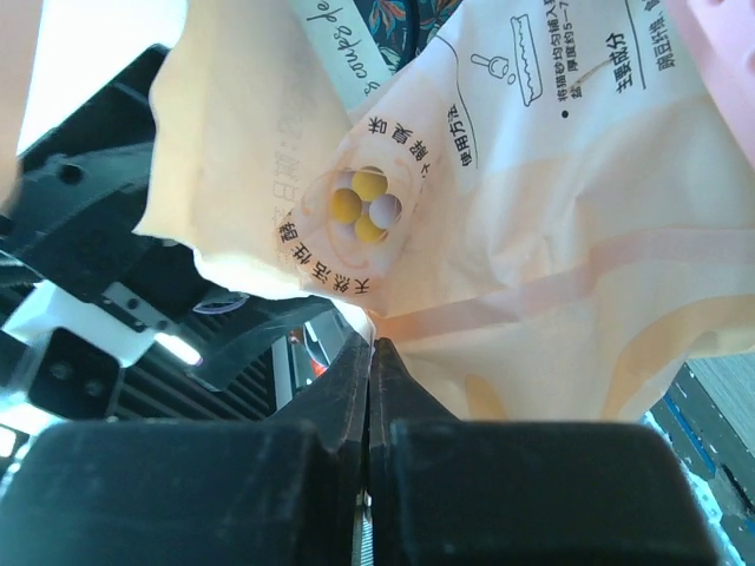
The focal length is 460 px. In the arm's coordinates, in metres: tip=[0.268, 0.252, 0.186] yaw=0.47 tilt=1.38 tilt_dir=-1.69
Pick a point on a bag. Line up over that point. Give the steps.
Bag: pixel (531, 206)
Where the gripper would land: (440, 316)
Gap right in the image ≈ -0.022 m (as if seen from straight overhead; perspective puts the point's pixel right of the landing spot)
Gap up in the image ≈ -0.012 m (as if seen from straight overhead; perspective puts the point's pixel above the landing spot)
Image right, in the arm's axes = (cos(yaw), sin(yaw)) = (cos(0.47), sin(0.47)) = (0.892, 0.453)
Image up, in the arm's axes = (-sin(yaw), cos(yaw)) = (-0.453, 0.892)
Move = gap right · image right + gap up · image up = -0.022 · (0.892, 0.453) + (-0.012) · (-0.453, 0.892) = (-0.014, -0.021) m
Target = tip + move = (0.268, 0.252) + (-0.014, -0.021) = (0.254, 0.231) m
Length of the move = √((-0.014)² + (-0.021)²) = 0.025 m
Already lined up (within 0.02 m)? 0.025 ≥ 0.02, so no
